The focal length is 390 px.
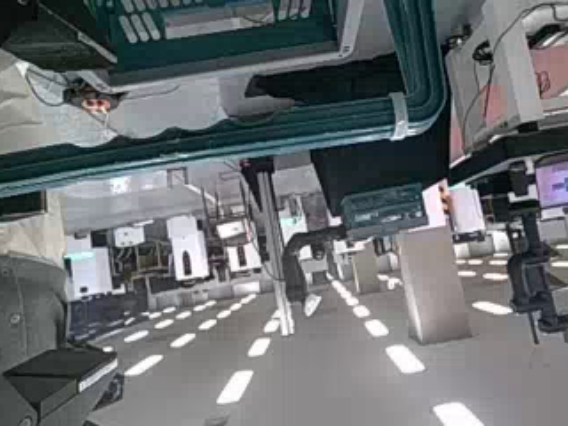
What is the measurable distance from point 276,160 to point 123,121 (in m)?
1.07

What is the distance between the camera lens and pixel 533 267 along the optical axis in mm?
1840

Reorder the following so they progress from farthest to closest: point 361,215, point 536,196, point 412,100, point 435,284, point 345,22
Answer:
point 435,284, point 361,215, point 536,196, point 345,22, point 412,100

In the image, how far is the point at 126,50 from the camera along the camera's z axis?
12.35 inches

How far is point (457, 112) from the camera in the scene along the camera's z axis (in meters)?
2.06

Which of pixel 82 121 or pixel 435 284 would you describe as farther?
pixel 435 284

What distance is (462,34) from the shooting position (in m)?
1.92

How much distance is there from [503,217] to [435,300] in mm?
3237

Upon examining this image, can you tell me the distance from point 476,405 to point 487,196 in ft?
7.35

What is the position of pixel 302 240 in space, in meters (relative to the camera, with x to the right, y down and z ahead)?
(0.124, 0.181, 2.523)

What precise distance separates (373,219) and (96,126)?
73.69 inches

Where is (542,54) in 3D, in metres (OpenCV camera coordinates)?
(1.288, -0.795, 1.850)

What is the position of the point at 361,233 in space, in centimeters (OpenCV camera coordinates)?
(45.4, 12.0, 224.1)

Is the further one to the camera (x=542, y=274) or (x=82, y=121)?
(x=82, y=121)

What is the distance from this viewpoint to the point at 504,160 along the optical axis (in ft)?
5.06

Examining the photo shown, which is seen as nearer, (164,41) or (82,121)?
(164,41)

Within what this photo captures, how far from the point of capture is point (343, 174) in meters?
2.36

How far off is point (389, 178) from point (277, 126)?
2.21m

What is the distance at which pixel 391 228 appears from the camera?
2.21 m

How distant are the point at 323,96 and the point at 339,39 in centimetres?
201.4

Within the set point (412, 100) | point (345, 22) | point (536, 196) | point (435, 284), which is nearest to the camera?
point (412, 100)

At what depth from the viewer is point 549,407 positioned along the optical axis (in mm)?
2897

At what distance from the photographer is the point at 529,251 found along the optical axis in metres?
1.86
